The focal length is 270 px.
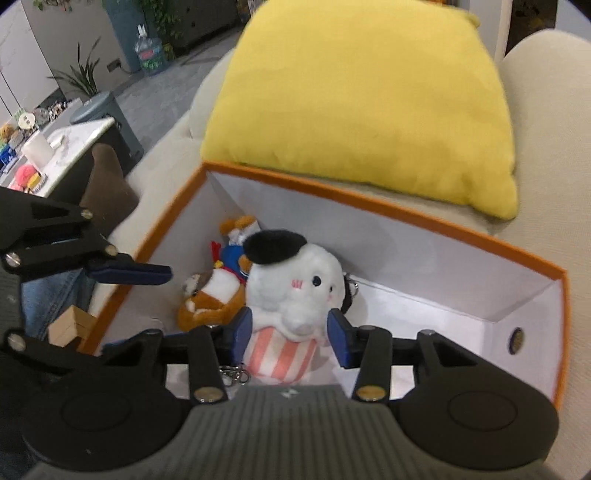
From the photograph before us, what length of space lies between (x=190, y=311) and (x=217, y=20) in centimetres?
340.8

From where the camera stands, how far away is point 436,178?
26.1 centimetres

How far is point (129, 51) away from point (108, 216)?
2569 millimetres

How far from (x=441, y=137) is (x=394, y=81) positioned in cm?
8.1

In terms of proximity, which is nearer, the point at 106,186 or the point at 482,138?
the point at 482,138

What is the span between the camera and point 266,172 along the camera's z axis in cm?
18.2

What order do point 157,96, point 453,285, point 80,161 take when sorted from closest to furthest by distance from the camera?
point 453,285
point 80,161
point 157,96

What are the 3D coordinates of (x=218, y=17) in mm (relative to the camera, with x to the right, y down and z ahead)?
(-825, -2614, 2220)

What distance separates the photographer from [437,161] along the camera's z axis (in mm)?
251

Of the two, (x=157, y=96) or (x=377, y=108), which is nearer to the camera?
(x=377, y=108)

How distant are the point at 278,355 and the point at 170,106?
1.81m

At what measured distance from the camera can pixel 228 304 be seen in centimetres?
19.5

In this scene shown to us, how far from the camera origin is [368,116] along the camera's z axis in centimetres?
26.3

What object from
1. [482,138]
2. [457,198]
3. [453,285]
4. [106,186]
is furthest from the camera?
[106,186]

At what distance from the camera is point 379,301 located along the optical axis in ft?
0.79

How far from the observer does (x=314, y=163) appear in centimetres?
30.8

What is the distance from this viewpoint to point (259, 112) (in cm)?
31.4

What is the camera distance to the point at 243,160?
35.7 cm

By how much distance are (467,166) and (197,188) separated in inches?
10.30

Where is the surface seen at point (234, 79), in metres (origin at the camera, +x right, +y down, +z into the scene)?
(-0.080, -0.236, 0.329)

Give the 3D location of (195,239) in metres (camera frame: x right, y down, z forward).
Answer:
(-0.077, -0.008, 0.212)

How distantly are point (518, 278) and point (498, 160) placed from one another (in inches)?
6.34

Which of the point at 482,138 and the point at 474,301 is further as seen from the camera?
the point at 482,138
